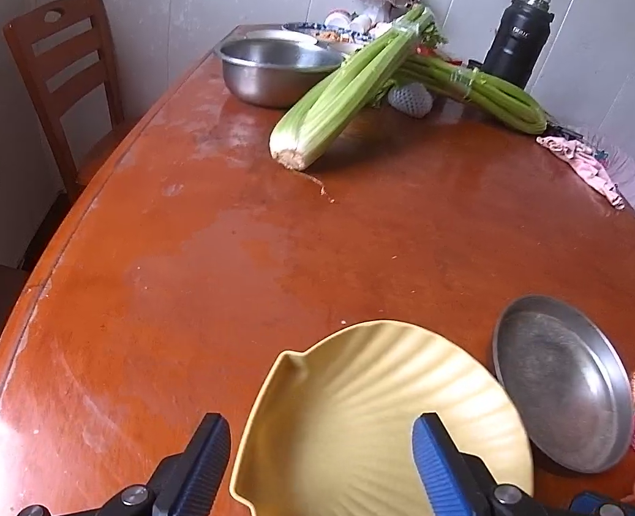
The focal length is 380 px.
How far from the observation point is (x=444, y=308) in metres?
0.25

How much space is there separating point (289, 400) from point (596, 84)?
61.12 inches

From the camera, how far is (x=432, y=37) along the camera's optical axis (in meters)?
0.50

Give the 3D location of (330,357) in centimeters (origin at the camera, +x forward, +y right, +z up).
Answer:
(18.4, 0.7, -5.0)

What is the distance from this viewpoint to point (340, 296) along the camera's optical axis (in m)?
0.24

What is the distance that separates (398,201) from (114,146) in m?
0.93

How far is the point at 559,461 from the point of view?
154 millimetres

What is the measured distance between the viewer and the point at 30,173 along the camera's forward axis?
959 millimetres

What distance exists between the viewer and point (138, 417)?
16.0cm

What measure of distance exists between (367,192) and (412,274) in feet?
0.33

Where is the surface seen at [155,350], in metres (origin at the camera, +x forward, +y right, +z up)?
(0.190, -0.090, -0.049)

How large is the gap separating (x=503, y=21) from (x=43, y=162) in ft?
4.51

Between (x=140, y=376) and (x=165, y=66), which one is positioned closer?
(x=140, y=376)

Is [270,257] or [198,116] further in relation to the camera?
[198,116]

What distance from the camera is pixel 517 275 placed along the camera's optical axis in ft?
0.97

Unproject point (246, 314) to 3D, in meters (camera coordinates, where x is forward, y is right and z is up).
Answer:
(0.218, -0.042, -0.033)

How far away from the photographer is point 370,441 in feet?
0.55

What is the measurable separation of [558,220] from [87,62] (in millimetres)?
1180

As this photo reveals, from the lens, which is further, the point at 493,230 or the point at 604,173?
the point at 604,173

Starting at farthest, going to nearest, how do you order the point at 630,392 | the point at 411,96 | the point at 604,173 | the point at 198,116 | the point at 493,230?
the point at 604,173, the point at 411,96, the point at 198,116, the point at 493,230, the point at 630,392

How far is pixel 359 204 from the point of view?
317 mm

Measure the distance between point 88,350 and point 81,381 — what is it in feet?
0.06

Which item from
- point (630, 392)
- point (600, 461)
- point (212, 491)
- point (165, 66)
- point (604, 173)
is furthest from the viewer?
point (165, 66)
